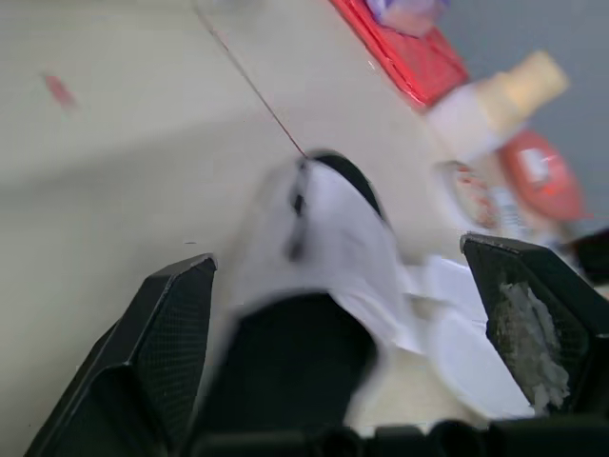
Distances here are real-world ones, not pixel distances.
The straight-line distance between point [547, 186] and point [583, 292] is 50.0 centimetres.
As the crow flies, point [482, 270] to point [483, 295] is 1.0 centimetres.
Of point [266, 134] and point [483, 295], the more remote from the camera is point [266, 134].
The picture puts point [128, 409] at a depth of 6.3 centimetres.
The segment joining point [128, 409] and point [266, 134] has a length of 21.3 centimetres.
In this image, the depth of point [547, 186] is roughly 48.1 centimetres.
From the viewpoint, point [482, 270] is farther than point [583, 292] by approximately 2.9 centimetres.
